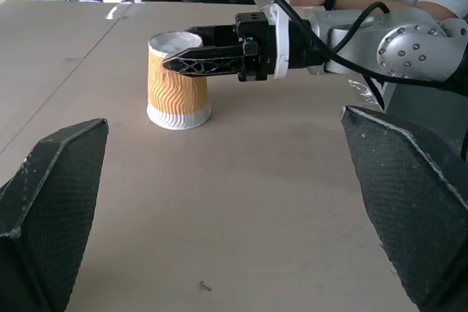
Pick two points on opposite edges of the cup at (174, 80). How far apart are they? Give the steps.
Physical size ≈ 6.0 cm
Endpoints: (148, 80), (205, 80)
Apparent size = 205 − 148 = 57 px
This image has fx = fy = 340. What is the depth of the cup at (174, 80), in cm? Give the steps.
Depth = focal length × physical size / apparent size = 340 × 6.0 / 57 = 35.8 cm
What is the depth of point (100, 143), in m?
0.096
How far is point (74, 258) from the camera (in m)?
0.074
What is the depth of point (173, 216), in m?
0.277
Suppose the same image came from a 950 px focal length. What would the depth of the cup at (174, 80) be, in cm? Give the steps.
Depth = focal length × physical size / apparent size = 950 × 6.0 / 57 = 100.0 cm
